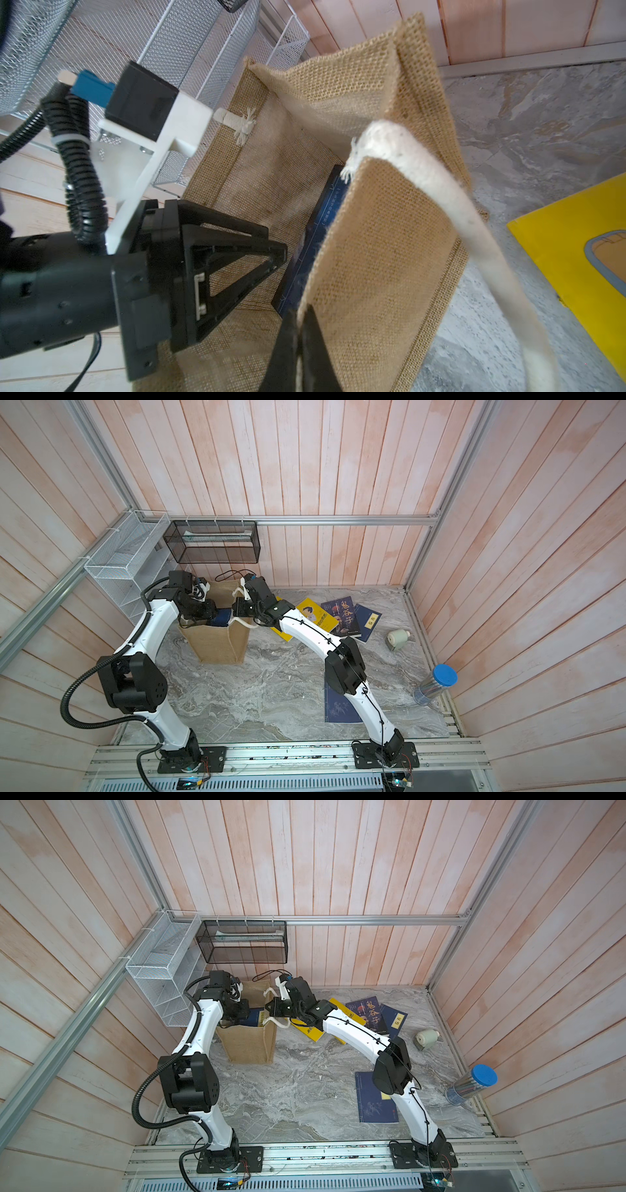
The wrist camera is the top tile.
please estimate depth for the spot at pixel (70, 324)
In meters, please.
Somewhere near 0.106 meters.
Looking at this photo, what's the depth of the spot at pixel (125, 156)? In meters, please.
That's 0.122 meters.
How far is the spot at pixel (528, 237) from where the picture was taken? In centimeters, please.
Looks like 20.8 centimeters.
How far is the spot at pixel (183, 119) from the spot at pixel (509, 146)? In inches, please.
Somewhere around 13.1 inches.
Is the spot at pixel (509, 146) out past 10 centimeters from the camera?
Yes
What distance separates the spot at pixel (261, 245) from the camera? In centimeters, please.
About 15.9 centimeters.
